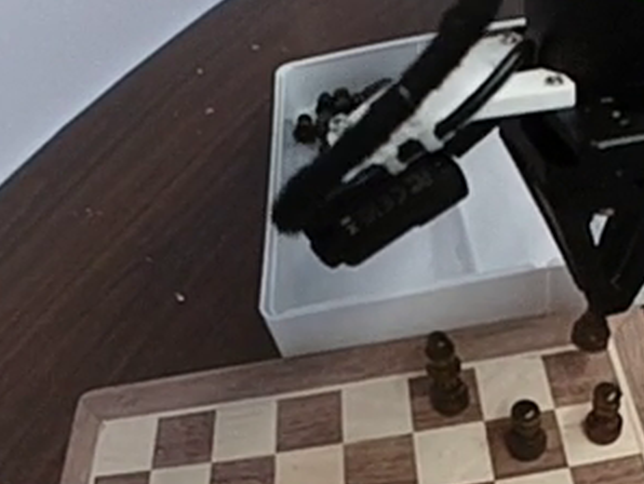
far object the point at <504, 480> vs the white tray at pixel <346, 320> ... The white tray at pixel <346, 320>
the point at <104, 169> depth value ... 590mm
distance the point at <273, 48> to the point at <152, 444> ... 448mm
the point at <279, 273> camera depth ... 390mm
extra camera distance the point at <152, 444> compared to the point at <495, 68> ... 127mm
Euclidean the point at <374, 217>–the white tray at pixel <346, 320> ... 132mm
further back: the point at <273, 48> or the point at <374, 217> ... The point at <273, 48>
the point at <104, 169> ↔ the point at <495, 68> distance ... 450mm
